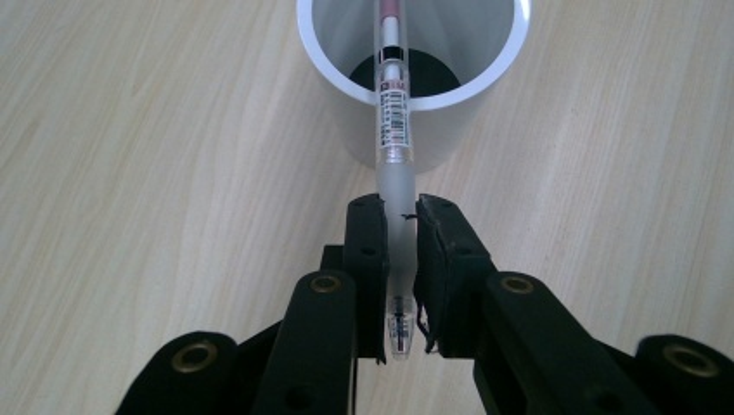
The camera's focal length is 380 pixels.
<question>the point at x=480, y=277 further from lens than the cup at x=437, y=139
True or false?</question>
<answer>False</answer>
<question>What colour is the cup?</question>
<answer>White</answer>
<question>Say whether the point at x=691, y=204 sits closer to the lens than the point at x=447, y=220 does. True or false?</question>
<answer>False</answer>
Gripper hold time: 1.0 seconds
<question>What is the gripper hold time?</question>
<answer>The gripper hold time is 1.0 seconds.</answer>
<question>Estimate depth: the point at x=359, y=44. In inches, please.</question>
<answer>8.3</answer>
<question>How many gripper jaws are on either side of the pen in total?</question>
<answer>Two</answer>
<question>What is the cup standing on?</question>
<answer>A light wood-grain surface</answer>
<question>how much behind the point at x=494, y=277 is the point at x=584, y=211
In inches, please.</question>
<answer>5.5</answer>
